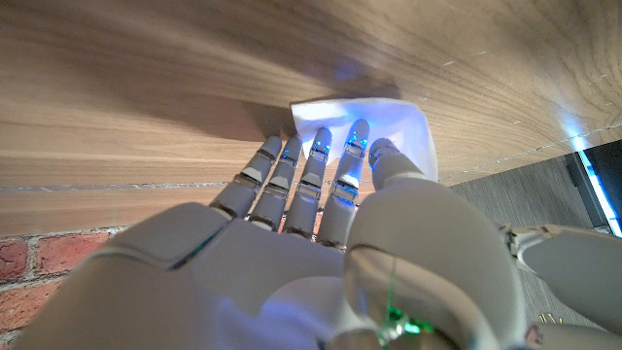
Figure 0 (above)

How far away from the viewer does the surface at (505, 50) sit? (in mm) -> Approx. 108 mm.
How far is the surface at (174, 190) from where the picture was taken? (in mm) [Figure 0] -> Approx. 202 mm.
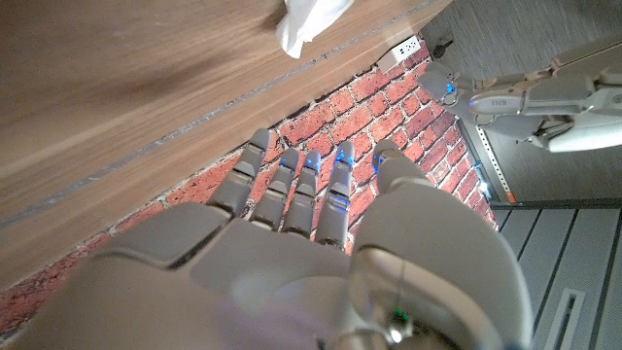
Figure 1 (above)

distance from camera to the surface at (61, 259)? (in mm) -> Approx. 381 mm.
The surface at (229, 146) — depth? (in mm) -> Approx. 462 mm.
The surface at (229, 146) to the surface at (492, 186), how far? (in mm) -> Approx. 2401 mm.
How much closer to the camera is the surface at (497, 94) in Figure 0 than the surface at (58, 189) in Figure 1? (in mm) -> 45 mm.
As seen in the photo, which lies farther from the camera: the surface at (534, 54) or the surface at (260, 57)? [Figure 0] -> The surface at (534, 54).
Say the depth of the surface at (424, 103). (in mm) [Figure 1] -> Approx. 839 mm.
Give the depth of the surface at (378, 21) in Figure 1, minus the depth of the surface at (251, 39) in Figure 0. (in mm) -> 271 mm.
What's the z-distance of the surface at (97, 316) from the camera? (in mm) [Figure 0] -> Approx. 45 mm.
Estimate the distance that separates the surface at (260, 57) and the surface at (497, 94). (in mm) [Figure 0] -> Approx. 159 mm.
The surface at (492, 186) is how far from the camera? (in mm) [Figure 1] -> Approx. 2010 mm.
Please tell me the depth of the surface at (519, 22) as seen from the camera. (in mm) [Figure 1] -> Approx. 1357 mm.
